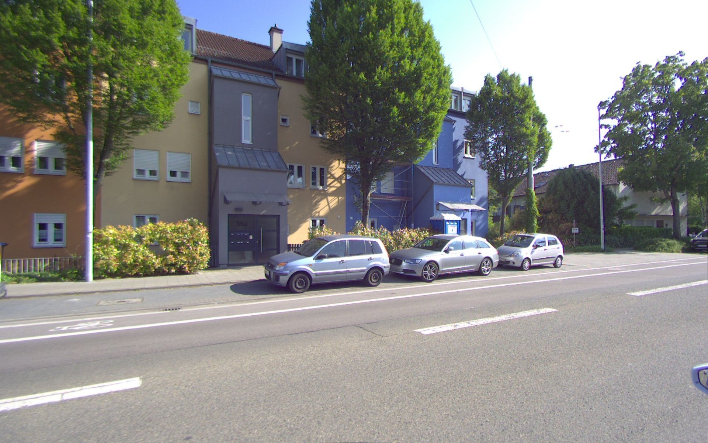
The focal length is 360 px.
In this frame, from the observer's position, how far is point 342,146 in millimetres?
16333

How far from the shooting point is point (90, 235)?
11893mm

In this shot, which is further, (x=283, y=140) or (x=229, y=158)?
(x=283, y=140)

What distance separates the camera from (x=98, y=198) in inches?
583

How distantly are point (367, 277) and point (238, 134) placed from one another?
937cm

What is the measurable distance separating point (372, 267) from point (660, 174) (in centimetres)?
3124

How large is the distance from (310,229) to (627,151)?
1167 inches

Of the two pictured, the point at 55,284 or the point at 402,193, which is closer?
the point at 55,284

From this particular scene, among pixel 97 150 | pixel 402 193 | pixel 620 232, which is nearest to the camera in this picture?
pixel 97 150

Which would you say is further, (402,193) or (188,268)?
(402,193)

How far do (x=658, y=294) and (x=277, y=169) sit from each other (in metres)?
13.3

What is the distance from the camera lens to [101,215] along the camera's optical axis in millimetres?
14858

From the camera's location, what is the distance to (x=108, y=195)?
15.0 metres

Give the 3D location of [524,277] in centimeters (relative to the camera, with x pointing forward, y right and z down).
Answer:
(1154, 532, 162)

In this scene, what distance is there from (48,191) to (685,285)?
20737mm

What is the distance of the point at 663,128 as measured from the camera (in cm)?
3142

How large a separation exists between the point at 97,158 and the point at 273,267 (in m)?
7.97

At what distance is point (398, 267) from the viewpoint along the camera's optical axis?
12.6 m

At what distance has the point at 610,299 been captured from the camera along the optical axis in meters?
7.15

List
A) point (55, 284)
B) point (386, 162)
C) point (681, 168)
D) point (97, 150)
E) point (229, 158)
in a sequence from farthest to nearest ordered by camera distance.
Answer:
1. point (681, 168)
2. point (386, 162)
3. point (229, 158)
4. point (97, 150)
5. point (55, 284)

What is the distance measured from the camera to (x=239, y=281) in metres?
11.2

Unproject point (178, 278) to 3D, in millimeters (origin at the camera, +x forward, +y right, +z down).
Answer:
(11468, -5621, 1642)

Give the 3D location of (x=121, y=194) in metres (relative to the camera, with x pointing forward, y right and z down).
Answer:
(15.20, -9.83, -1.20)
